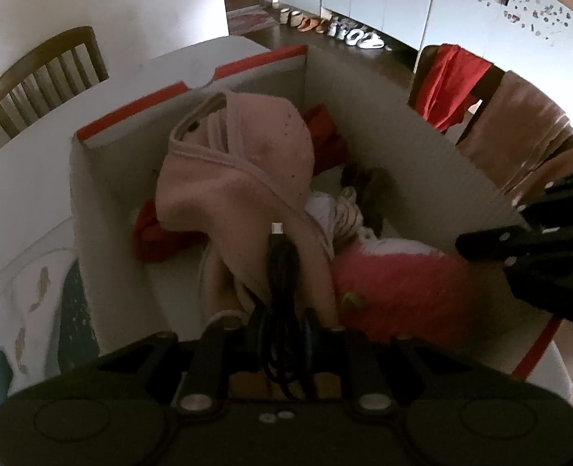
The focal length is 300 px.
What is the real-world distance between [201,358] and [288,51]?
23.9 centimetres

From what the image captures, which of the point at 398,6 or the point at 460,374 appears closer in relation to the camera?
the point at 460,374

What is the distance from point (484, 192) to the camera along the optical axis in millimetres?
150

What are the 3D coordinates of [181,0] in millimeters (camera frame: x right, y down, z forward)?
(-399, -895, 858)

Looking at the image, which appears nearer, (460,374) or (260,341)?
(460,374)

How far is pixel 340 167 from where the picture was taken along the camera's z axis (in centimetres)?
28.2

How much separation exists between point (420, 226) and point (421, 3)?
73.31 inches

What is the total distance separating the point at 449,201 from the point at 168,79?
41.0 cm

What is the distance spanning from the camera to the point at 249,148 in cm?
18.0

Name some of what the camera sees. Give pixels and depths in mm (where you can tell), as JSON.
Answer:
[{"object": "pink garment", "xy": [232, 178], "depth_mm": 167}, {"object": "bundled black cable", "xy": [281, 268]}]

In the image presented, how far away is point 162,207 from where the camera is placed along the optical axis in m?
0.182

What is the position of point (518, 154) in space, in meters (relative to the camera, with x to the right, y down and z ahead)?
(0.397, -0.139, 0.396)

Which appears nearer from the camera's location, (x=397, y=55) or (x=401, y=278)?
(x=401, y=278)

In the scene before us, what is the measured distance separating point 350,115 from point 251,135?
93mm

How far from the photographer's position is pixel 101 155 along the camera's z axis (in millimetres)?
196

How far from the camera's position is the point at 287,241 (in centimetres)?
15.6

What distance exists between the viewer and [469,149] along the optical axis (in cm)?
48.1

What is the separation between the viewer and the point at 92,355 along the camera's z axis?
7.70 inches
